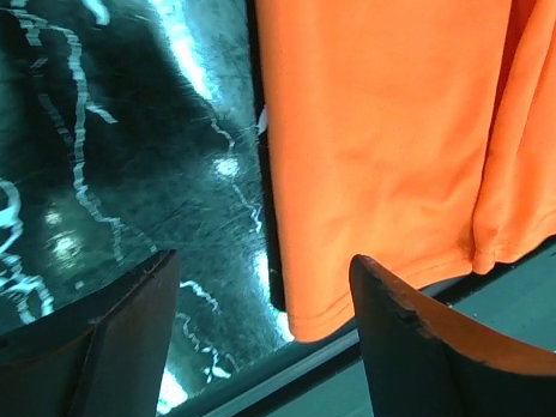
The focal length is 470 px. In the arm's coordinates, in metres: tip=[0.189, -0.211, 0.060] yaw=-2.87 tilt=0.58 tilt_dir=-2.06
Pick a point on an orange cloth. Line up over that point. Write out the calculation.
Orange cloth: pixel (455, 58)
Where the gripper would land: (215, 203)
Offset right in the image ≈ 0.106 m
Offset up in the image ≈ 0.053 m
Image right, in the arm's axes = (cos(yaw), sin(yaw)) = (cos(-2.87), sin(-2.87)) = (-0.963, -0.268)
Image up, in the arm's axes = (-sin(yaw), cos(yaw)) = (0.268, -0.963)
Move = offset right × image right + offset up × image up = 0.106 × (-0.963, -0.268) + 0.053 × (0.268, -0.963) = (-0.088, -0.079) m
Target = tip + move = (0.189, -0.211) + (-0.088, -0.079) = (0.101, -0.290) m
Length of the move = √((-0.088)² + (-0.079)²) = 0.118 m
Lined up to begin with (within 0.02 m)? 0.118 ≥ 0.02, so no
